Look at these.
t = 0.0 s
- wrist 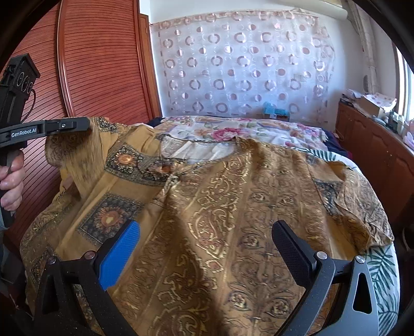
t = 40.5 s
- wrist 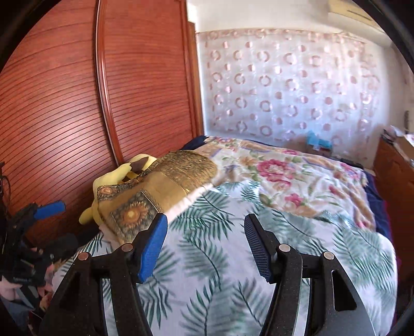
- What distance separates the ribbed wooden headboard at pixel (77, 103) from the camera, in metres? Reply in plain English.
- Along the camera's viewing axis, the ribbed wooden headboard at pixel (77, 103) is 0.497 meters out.
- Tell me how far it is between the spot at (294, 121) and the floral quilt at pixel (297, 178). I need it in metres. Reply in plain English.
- distance from the spot at (294, 121) to the floral quilt at pixel (297, 178) is roughly 1.031 meters
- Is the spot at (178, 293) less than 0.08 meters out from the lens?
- No
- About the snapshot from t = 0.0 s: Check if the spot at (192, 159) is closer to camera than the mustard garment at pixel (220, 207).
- No
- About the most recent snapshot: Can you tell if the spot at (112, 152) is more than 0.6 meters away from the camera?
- Yes
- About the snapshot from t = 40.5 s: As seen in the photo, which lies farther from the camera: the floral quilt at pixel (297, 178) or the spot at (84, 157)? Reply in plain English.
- Of the floral quilt at pixel (297, 178) and the spot at (84, 157), the one with the larger depth is the floral quilt at pixel (297, 178).
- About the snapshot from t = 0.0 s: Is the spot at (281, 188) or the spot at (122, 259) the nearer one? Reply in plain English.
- Depth-wise, of the spot at (281, 188) and the spot at (122, 259), the nearer is the spot at (122, 259).
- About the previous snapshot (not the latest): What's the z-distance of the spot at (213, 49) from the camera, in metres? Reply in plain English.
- The distance between the lens and the spot at (213, 49) is 1.475 meters.
